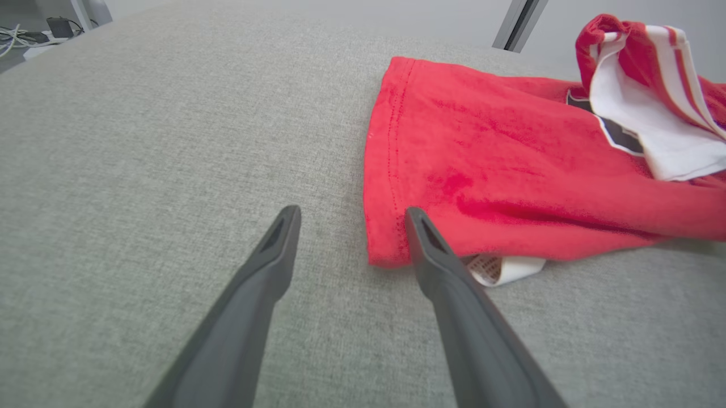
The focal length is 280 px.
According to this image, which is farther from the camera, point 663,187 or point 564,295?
point 663,187

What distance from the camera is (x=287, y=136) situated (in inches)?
6.79

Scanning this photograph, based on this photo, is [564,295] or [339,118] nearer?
[564,295]

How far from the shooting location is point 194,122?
0.566 ft

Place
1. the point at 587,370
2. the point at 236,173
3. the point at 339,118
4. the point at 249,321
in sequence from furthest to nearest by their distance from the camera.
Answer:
1. the point at 339,118
2. the point at 236,173
3. the point at 587,370
4. the point at 249,321

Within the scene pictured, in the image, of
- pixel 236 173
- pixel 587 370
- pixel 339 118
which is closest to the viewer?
pixel 587 370

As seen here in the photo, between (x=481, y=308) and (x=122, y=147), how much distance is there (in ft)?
0.639

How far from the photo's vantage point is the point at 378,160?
16.0cm

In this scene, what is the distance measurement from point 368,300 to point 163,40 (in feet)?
0.988

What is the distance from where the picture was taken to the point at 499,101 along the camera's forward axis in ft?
0.631

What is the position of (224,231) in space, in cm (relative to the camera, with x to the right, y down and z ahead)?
(-6.4, 1.7, 12.9)

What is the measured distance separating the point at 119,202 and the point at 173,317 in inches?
2.70

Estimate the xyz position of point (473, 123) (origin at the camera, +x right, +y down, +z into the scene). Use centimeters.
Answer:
(7.4, -4.8, 18.8)

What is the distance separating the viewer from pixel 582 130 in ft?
0.627

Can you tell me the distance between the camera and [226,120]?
0.176 meters

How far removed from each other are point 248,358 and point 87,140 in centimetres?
17.8

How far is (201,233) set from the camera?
5.02 inches

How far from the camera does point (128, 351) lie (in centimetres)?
9.8

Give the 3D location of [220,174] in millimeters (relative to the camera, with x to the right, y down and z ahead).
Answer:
(-76, -11, 149)

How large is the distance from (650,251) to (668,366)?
6.4cm

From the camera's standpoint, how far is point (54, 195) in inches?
5.17

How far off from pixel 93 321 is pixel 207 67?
0.192 m

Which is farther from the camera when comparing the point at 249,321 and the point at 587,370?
the point at 587,370
